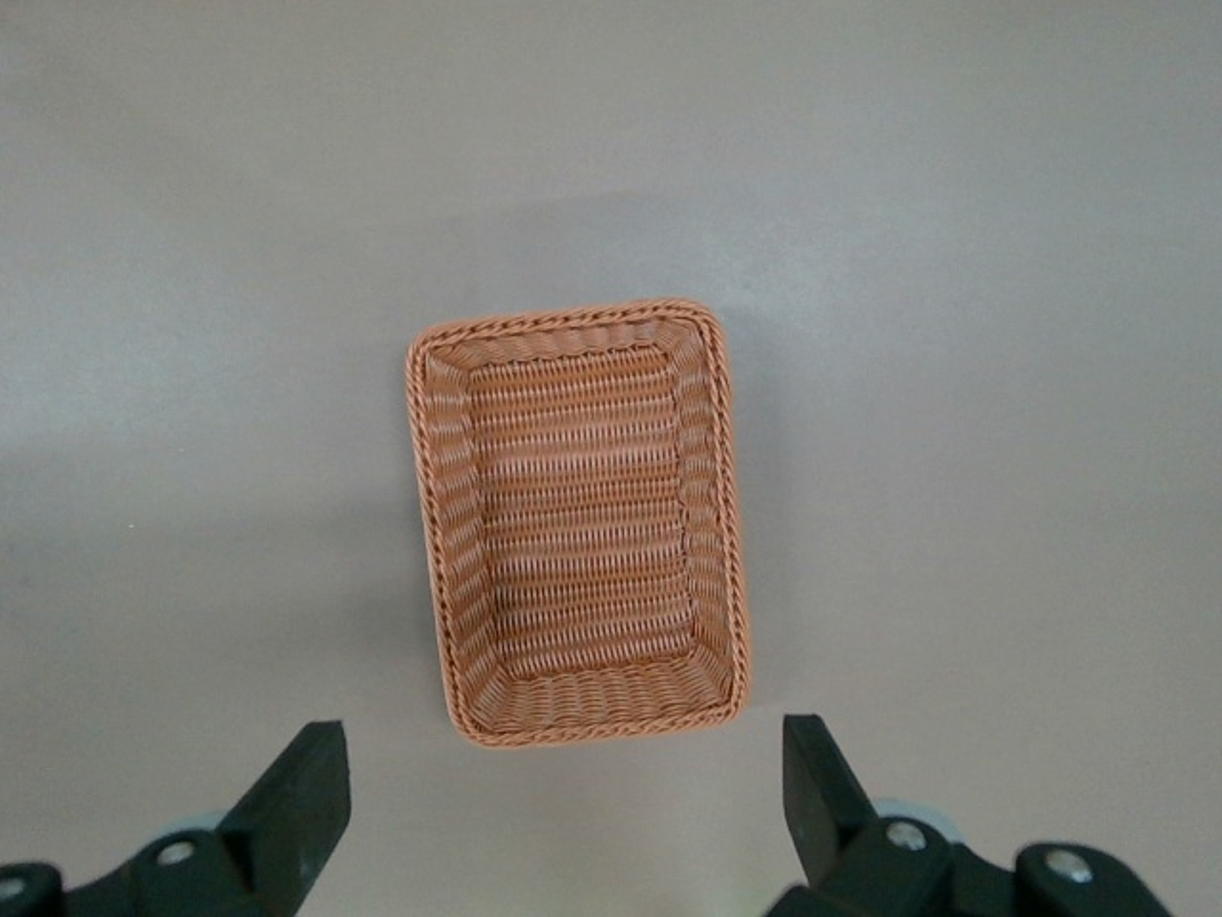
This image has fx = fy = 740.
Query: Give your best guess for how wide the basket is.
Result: 24.1 cm
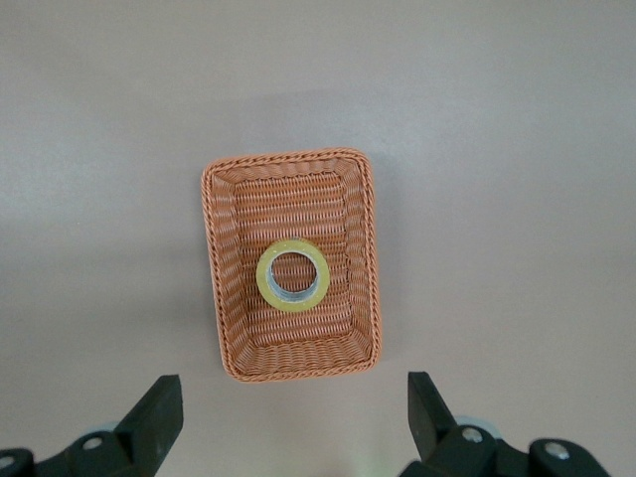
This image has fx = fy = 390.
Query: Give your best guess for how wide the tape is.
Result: 10.8 cm
